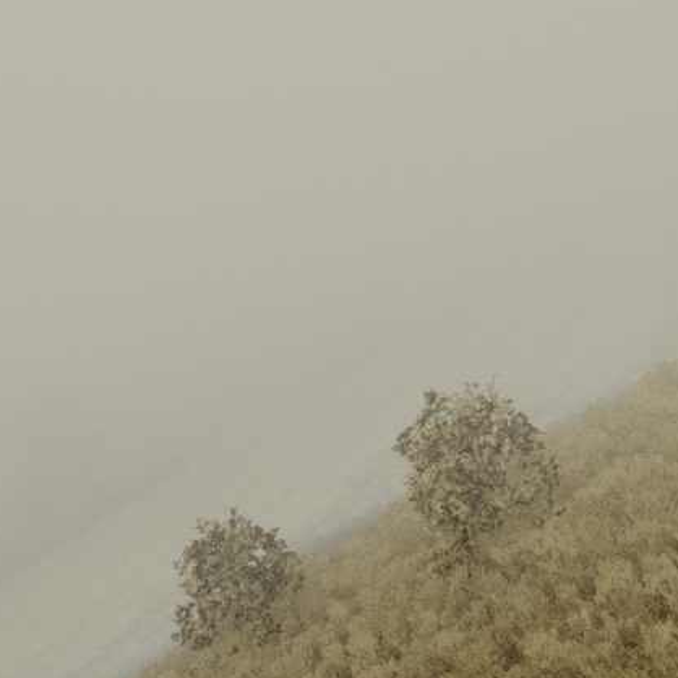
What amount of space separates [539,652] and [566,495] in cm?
423

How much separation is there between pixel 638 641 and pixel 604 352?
13856 millimetres

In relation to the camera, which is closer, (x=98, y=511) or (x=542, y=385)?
(x=542, y=385)

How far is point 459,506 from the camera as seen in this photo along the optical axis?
8.31 m

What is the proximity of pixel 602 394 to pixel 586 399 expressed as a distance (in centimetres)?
48

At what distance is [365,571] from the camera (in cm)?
1084

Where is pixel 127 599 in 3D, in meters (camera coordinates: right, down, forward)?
(-7.62, 9.44, 20.30)

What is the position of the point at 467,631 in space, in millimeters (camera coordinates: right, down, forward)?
(1882, 4172, 7594)

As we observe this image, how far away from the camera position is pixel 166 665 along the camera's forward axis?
11.2m

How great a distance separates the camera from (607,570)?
22.5 ft

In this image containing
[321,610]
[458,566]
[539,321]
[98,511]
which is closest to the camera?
[458,566]

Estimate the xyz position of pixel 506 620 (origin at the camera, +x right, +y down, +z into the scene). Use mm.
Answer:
(2238, 3683, 6921)

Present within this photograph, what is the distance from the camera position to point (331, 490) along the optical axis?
19.6m

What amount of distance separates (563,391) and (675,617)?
10.9m

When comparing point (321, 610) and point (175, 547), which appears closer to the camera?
point (321, 610)

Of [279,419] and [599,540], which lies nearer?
[599,540]

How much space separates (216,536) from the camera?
10.8 m

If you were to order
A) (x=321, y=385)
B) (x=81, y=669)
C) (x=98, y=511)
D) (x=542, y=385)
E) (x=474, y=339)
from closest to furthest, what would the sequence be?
1. (x=81, y=669)
2. (x=542, y=385)
3. (x=474, y=339)
4. (x=98, y=511)
5. (x=321, y=385)

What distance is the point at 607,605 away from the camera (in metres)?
6.40

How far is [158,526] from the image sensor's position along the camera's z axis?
31563mm

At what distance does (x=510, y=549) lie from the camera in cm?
888
